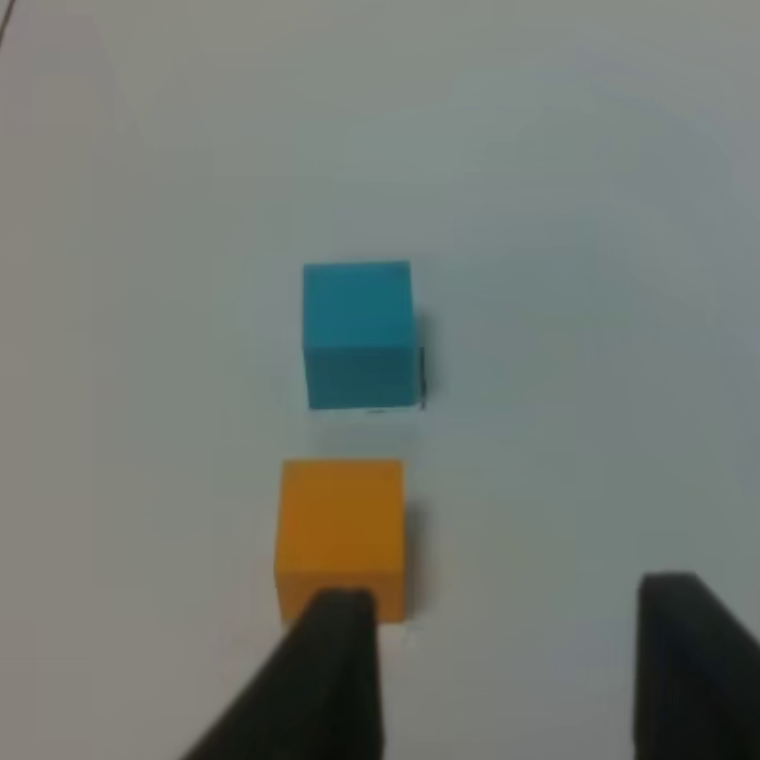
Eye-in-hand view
**what sideways move puts the gripper in line with the blue block at [361, 327] (millimetres)? Number only. Use signs: + is right.**
-35

**Estimate the distance between the camera and the blue block at [361, 327]. I need it in millimetres. Number only.**
404

**I need the approach-axis distance from the fingertips to the orange block at [338, 506]. I need it in millimetres. Number only.**
216

**Which side of the fingers is the orange block at [338, 506] on, and how far over (millimetres)? Number only. Count right as positive.**
-39

